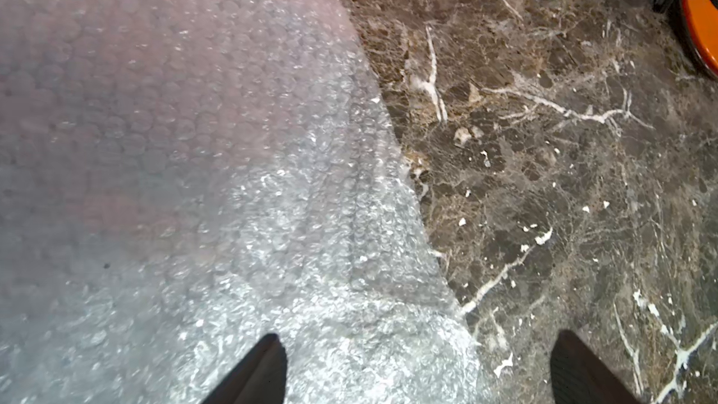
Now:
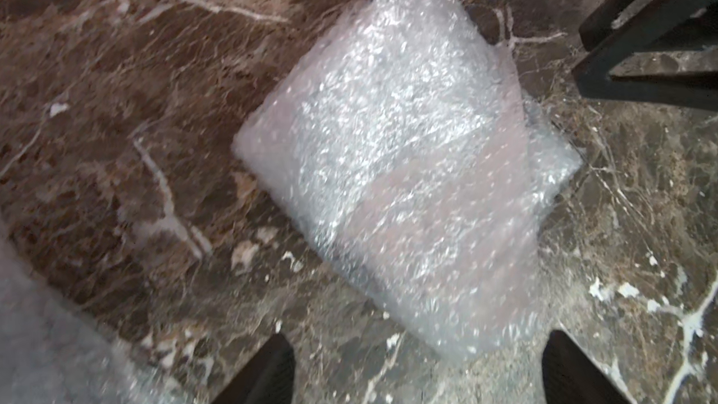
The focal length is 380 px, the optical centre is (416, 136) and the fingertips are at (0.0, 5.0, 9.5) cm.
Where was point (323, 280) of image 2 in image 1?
[498, 182]
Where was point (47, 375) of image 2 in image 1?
[350, 129]
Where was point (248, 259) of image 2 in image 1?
[464, 140]
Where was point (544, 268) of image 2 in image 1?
[613, 262]
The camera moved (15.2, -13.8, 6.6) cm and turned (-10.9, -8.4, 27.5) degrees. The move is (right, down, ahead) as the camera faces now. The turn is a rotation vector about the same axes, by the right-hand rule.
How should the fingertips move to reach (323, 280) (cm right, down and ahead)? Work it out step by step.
Same point in image 1: (498, 182)
Lens distortion: small
Without the rotation = (498, 182) rotated by (10.9, 8.4, -27.5) degrees = (553, 54)
Disparity in x = 553 - 323 = 230 px
Pixels from centre = 553 - 416 = 137 px
Depth = (focal length * move right - pixels from centre * move ahead) / disparity = (380 * 15.2 - 137 * 6.6) / 230 = (5776 - 904.2) / 230 = 4871.8 / 230 = 21.2 cm
Right of the camera: about -5.2 cm
Down from the camera: about 7.5 cm
Offset = (right, down, depth) - fingertips = (-5.2, 7.5, 21.2) - (0.0, 5.0, 9.5) = (-5.2, 2.5, 11.7) cm
Would the fingertips close on that exact spot? no
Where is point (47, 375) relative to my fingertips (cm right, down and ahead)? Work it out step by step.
Same point in image 1: (350, 129)
Lens distortion: small
Without the rotation = (350, 129) rotated by (10.9, 8.4, -27.5) degrees = (391, 77)
Disparity in x = 391 - 47 = 344 px
Pixels from centre = 391 - 416 = -25 px
Depth = (focal length * move right - pixels from centre * move ahead) / disparity = (380 * 15.2 - (-25) * 6.6) / 344 = (5776 - (-165)) / 344 = 5941 / 344 = 17.3 cm
Right of the camera: about -16.8 cm
Down from the camera: about 10.2 cm
Offset = (right, down, depth) - fingertips = (-16.8, 10.2, 17.3) - (0.0, 5.0, 9.5) = (-16.8, 5.2, 7.8) cm
Would the fingertips close on that exact spot? no
